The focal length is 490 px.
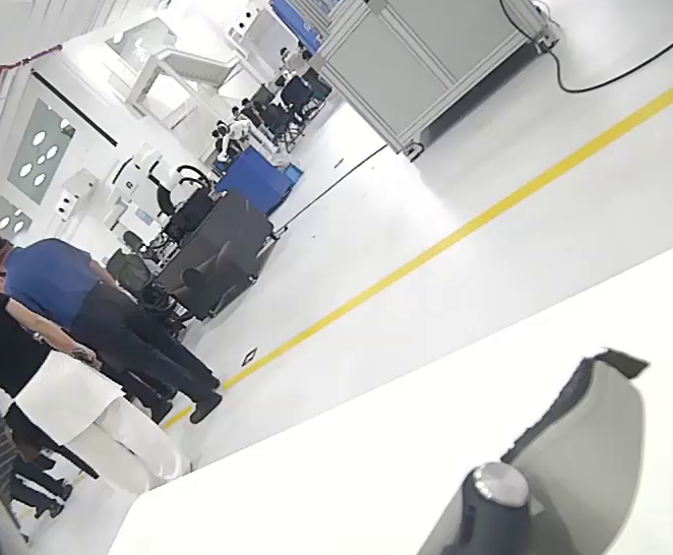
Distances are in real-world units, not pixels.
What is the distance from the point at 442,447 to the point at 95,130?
5.63m

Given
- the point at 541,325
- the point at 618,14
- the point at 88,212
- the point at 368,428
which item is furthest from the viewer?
the point at 88,212

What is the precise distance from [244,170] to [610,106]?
8.819 feet

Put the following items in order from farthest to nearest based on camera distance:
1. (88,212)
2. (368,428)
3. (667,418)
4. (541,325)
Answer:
(88,212)
(368,428)
(541,325)
(667,418)

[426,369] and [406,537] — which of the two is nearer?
[406,537]

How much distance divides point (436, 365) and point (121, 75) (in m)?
5.74

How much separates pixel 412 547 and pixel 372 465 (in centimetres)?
10.0

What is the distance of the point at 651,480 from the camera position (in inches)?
10.58

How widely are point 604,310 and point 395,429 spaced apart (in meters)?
0.19

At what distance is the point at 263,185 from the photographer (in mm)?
3982

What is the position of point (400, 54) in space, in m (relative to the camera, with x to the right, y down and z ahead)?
(0.282, -1.052, 2.493)

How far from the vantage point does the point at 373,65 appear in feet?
8.27

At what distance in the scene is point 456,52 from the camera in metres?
2.48

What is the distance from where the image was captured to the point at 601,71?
2.10 meters

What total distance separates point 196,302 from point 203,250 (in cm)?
38.2

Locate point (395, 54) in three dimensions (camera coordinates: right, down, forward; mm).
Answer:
(263, -1054, 2494)

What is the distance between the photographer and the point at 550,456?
81mm

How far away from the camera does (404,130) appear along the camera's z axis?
2.66 m

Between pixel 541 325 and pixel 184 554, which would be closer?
pixel 541 325

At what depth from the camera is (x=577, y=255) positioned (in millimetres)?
1447

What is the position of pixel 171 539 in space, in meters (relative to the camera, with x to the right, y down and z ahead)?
(-0.221, 0.352, 0.587)

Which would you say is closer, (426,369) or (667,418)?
(667,418)

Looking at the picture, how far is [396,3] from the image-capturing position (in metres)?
2.40
